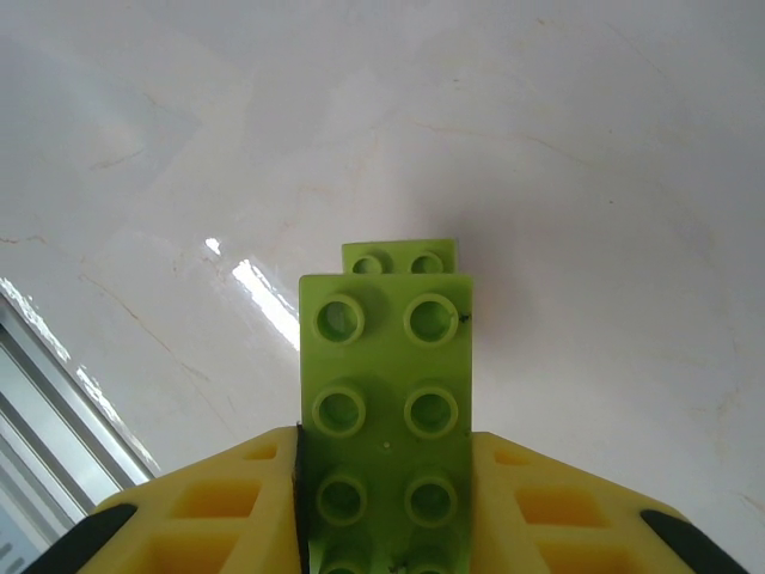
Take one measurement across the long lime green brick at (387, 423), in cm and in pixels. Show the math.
Physical size ≈ 3.0 cm
Endpoints: (303, 423), (470, 423)
Size in the image = 470 − 303 = 167 px
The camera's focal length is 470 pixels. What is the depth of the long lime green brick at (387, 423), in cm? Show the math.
Depth = focal length × physical size ÷ size in the image = 470 × 3.0 ÷ 167 = 8.4 cm
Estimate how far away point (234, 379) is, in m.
0.229
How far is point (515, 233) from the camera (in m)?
0.195
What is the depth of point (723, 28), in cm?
17.1
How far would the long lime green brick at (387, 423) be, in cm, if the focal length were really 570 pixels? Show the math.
Depth = focal length × physical size ÷ size in the image = 570 × 3.0 ÷ 167 = 10.2 cm
